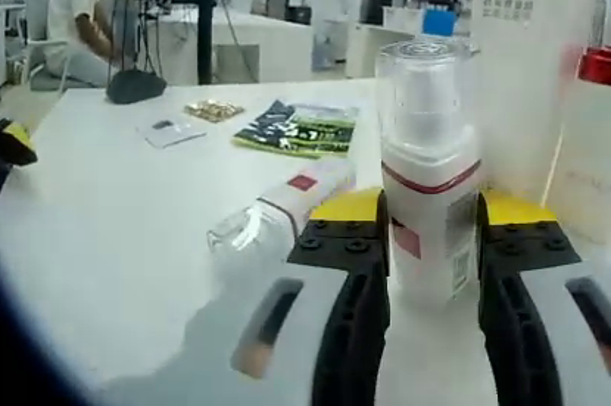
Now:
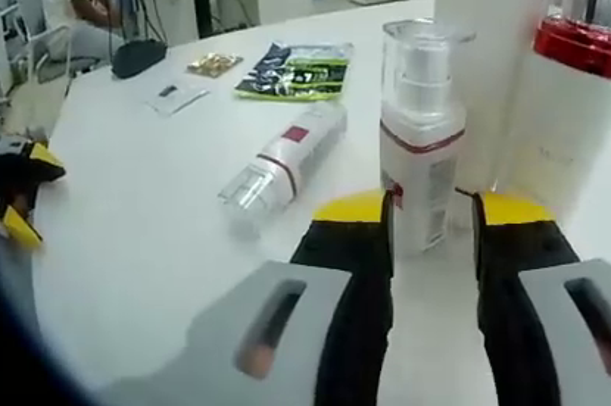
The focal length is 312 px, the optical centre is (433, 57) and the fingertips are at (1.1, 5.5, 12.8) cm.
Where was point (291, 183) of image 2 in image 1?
[294, 231]
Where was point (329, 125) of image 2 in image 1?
[337, 179]
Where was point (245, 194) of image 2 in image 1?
[239, 236]
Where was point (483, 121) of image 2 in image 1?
[524, 162]
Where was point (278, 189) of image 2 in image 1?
[279, 234]
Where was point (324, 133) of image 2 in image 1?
[332, 186]
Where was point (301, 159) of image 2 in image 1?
[306, 209]
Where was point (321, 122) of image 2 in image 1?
[329, 176]
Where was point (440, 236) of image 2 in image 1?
[464, 280]
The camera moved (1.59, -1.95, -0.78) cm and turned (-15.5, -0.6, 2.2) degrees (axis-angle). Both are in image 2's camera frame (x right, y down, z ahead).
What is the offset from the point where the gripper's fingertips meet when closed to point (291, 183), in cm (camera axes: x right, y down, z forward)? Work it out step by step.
In image 1: (294, 231)
Lens distortion: too large to triangulate
Estimated depth: about 15.9 cm
Right of the camera: about -8.3 cm
Down from the camera: about 7.5 cm
Offset = (right, down, depth) - fingertips = (-8.3, 7.5, 15.9) - (1.1, 5.5, 12.8) = (-9.4, 2.0, 3.1) cm
Between the fingers? no
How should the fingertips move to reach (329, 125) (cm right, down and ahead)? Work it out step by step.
In image 1: (337, 179)
Lens distortion: too large to triangulate
Estimated depth: about 20.7 cm
Right of the camera: about -7.3 cm
Down from the camera: about 4.8 cm
Offset = (right, down, depth) - fingertips = (-7.3, 4.8, 20.7) - (1.1, 5.5, 12.8) = (-8.4, -0.7, 7.9) cm
Between the fingers? no
